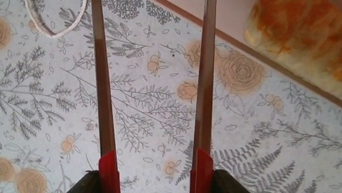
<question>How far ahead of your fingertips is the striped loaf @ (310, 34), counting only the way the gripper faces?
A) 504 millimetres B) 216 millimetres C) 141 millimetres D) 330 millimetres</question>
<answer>C</answer>
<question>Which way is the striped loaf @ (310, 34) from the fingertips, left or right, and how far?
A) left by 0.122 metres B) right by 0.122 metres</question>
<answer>B</answer>
